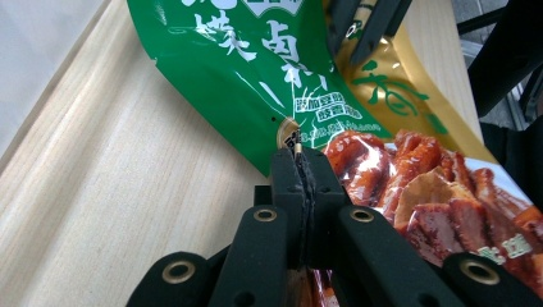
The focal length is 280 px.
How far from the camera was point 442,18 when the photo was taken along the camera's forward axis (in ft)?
0.679

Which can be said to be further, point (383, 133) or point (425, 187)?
point (383, 133)

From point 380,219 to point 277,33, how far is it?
4.27 inches

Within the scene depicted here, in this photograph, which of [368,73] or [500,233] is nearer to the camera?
[500,233]

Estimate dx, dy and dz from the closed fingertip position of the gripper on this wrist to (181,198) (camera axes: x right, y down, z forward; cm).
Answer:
(-4.7, 1.1, 0.3)

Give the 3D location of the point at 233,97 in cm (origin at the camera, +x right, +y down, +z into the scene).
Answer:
(-1.5, -2.2, 10.7)

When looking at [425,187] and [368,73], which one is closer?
[425,187]

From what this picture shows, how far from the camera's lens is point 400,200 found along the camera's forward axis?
0.320 feet

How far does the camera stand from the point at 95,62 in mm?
141

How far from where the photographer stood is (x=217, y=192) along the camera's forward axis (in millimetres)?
120

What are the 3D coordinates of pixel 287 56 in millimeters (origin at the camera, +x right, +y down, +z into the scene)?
(8, -49, 141)

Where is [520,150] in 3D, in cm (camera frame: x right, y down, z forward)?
(21.8, -0.3, 24.1)

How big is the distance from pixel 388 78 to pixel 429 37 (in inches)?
3.14

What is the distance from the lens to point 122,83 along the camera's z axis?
0.137 meters

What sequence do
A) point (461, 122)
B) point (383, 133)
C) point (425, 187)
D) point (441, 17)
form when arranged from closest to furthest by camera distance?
point (425, 187) < point (383, 133) < point (461, 122) < point (441, 17)

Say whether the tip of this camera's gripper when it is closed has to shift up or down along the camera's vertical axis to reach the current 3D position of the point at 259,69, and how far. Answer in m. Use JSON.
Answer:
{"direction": "up", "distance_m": 0.043}

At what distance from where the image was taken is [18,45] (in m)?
0.127

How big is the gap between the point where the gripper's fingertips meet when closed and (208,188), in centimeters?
3.8

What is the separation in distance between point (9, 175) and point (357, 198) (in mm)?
135

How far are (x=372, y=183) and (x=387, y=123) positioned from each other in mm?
52

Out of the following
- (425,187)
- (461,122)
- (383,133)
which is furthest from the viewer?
(461,122)

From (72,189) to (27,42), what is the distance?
0.246ft

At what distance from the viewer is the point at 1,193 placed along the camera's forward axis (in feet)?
0.349

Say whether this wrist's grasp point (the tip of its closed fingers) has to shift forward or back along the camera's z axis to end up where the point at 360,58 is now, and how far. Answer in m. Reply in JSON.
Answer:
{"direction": "forward", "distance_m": 0.024}

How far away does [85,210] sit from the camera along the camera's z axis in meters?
0.108

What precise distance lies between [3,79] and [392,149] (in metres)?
0.154

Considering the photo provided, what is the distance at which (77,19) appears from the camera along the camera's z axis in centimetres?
14.1
